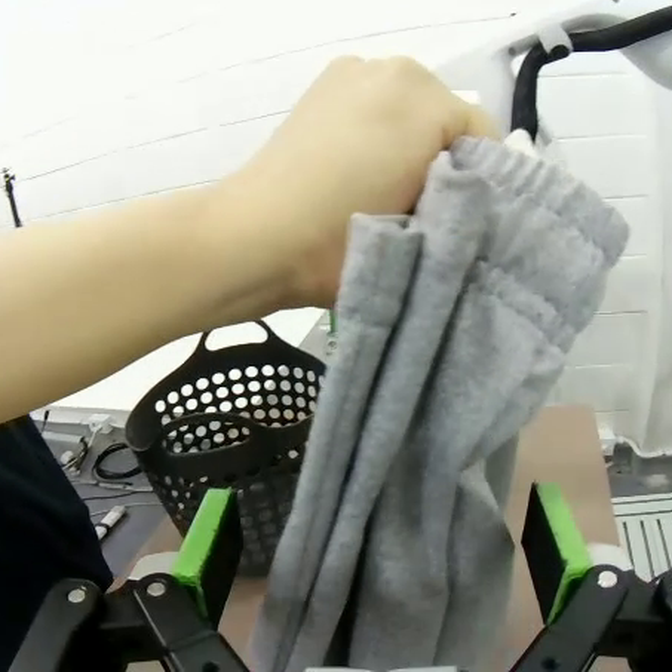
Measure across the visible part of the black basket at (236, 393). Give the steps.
True span ≈ 25.5 cm
Opposite edges: (176, 525), (294, 349)
Apparent span = √((294 - 176)² + (525 - 349)²) = 212 px
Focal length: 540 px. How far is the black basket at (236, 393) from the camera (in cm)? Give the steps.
Depth = focal length × true span / apparent span = 540 × 25.5 / 212 = 65.0 cm
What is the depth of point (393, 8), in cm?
149.7
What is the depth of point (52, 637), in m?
0.084
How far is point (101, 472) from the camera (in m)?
2.420
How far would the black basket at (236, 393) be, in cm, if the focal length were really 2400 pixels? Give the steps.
Depth = focal length × true span / apparent span = 2400 × 25.5 / 212 = 288.7 cm
